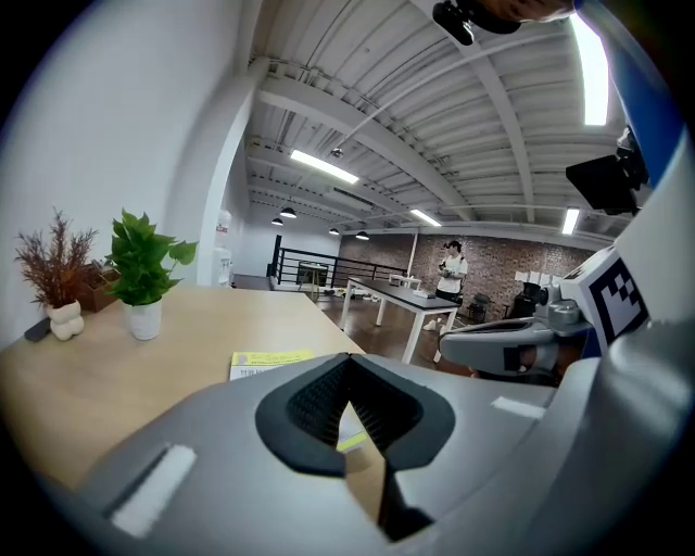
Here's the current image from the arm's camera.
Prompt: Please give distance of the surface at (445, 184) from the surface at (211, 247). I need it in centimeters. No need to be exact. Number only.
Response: 391

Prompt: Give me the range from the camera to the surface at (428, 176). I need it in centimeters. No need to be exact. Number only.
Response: 241

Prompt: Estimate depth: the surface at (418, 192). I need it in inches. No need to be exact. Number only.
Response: 143

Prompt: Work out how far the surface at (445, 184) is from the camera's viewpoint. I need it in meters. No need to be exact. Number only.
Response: 2.72

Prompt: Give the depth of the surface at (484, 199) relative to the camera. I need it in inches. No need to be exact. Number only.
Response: 114

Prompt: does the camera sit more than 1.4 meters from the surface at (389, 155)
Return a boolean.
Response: true

